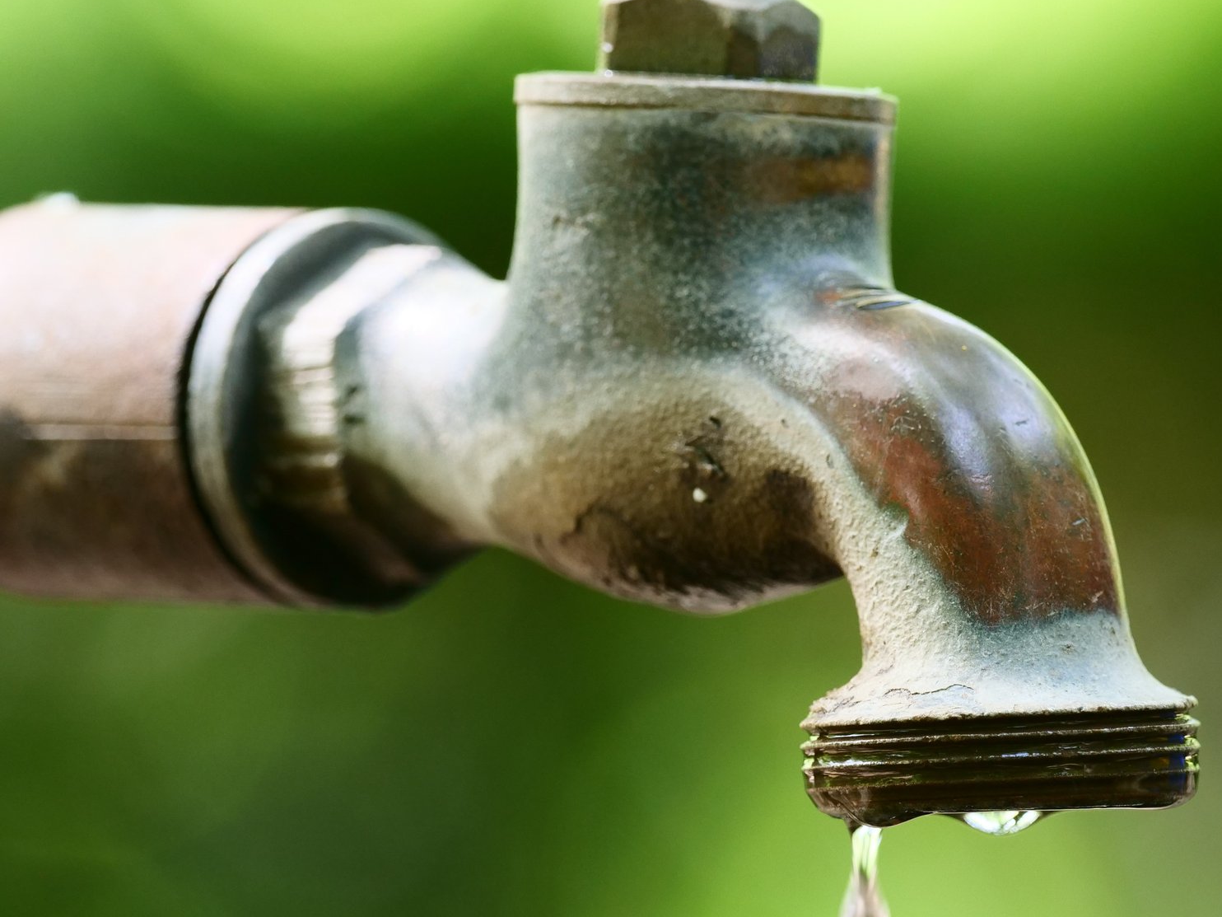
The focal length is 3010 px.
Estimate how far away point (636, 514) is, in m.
0.207
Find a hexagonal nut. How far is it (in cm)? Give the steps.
Location: (711, 30)
Endpoints: (604, 25), (818, 36)
Apparent size = sqrt((818 - 604)^2 + (36 - 25)^2) = 214 px
True size ≈ 1.5 cm
Distance from the camera = focal length * true size / apparent size = 3010 * 1.5 / 214 = 21.1 cm
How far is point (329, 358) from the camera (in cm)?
22.3
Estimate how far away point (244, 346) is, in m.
0.224
